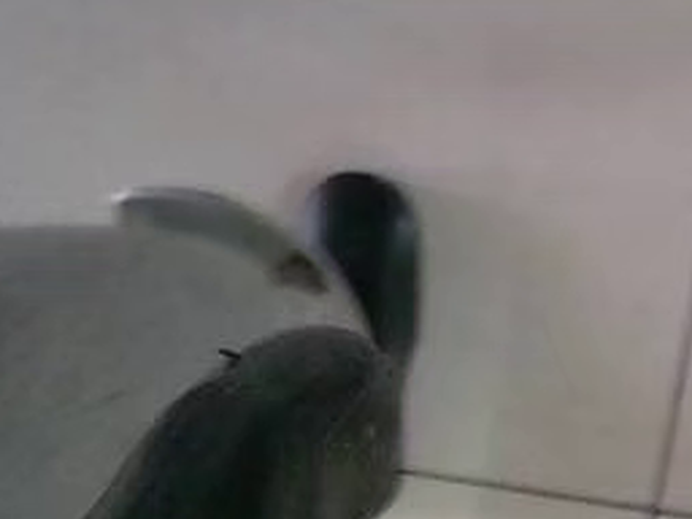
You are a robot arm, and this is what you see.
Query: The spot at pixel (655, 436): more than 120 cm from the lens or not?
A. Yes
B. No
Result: B
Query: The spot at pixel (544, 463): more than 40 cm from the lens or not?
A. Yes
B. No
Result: A
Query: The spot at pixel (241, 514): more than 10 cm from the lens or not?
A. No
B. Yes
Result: A
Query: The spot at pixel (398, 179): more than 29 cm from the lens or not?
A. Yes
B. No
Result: A
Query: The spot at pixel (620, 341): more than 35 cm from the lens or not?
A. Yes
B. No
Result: A
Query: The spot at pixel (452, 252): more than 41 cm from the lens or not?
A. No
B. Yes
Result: B
